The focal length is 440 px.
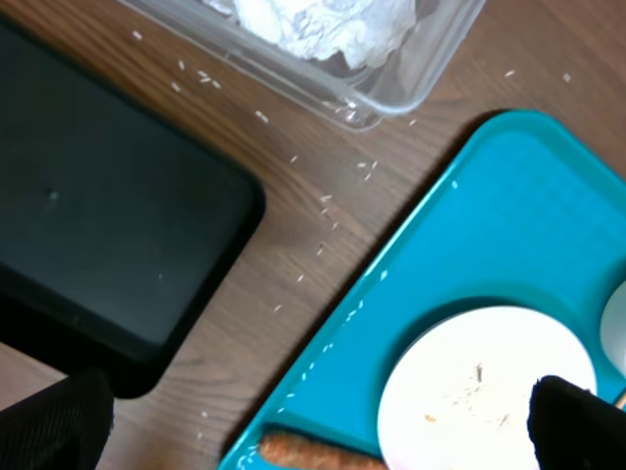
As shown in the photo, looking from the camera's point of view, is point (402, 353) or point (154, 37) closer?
point (154, 37)

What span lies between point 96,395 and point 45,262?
279mm

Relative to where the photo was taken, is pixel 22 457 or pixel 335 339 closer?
pixel 22 457

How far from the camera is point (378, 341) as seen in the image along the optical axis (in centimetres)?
35.6

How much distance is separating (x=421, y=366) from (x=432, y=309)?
0.152 feet

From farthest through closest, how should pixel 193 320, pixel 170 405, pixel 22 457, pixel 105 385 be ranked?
pixel 170 405 → pixel 193 320 → pixel 105 385 → pixel 22 457

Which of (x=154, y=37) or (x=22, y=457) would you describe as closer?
(x=22, y=457)

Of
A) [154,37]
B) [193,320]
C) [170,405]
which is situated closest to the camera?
[154,37]

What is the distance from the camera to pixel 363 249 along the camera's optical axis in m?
0.344

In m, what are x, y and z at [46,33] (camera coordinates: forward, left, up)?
(0.297, 0.179, 0.136)

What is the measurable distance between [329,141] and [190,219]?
11.8 centimetres

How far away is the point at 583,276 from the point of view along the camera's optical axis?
0.360m

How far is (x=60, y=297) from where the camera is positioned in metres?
0.330

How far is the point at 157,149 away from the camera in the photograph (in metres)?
0.314

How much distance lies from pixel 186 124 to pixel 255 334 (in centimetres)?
16.7

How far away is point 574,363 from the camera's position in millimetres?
356

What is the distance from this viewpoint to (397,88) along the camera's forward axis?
12.44 inches

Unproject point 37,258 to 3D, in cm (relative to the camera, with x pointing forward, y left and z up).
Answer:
(32.3, 20.2, -1.7)

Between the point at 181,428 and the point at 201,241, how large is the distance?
16.0 centimetres

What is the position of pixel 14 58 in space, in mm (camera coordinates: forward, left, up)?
(296, 200, 118)

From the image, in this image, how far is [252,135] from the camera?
321mm

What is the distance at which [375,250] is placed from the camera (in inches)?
13.57

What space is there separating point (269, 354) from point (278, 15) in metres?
0.246
